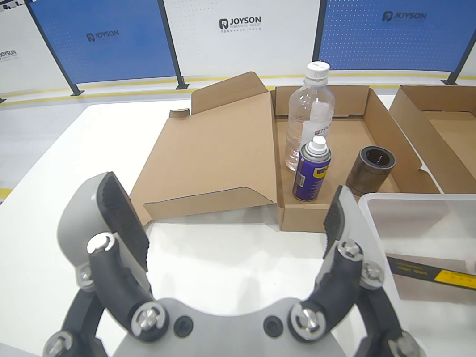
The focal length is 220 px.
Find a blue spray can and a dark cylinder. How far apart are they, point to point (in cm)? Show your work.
Blue spray can: at (314, 156), depth: about 28.8 cm
Dark cylinder: at (374, 163), depth: about 33.2 cm
Difference in the image plane: about 11.3 cm
Depth difference = 33.2 - 28.8 = 4.4 cm
Total distance = sqrt(difference in the image plane^2 + depth difference^2) = sqrt(11.3^2 + 4.4^2) = 12.1 cm
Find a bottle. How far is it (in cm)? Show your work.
Location: (310, 106)
Edges: (288, 114), (331, 118)
Size in pixels = sqrt((331 - 288)^2 + (118 - 114)^2) = 43 px
True size: about 6.2 cm
Depth = focal length * true size / size in pixels = 220 * 6.2 / 43 = 31.7 cm
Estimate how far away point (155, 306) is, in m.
0.062
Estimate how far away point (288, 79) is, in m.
2.339
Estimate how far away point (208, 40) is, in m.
2.192
